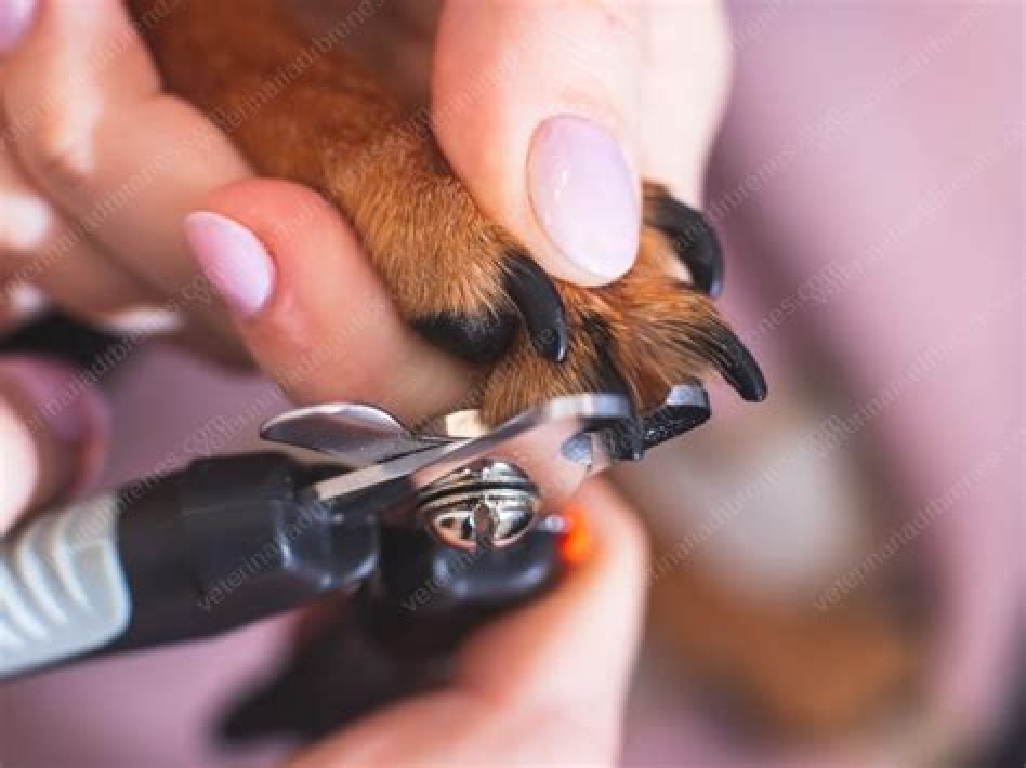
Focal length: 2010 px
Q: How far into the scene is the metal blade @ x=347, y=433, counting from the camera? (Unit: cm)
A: around 16.4 cm
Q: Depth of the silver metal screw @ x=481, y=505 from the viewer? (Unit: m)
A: around 0.165 m
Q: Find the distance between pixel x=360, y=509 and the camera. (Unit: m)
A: around 0.175 m
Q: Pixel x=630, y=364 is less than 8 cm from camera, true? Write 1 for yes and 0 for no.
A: 0
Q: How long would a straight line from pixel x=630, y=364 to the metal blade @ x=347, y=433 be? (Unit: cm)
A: around 2.6 cm
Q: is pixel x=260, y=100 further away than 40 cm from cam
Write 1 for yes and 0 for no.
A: 0
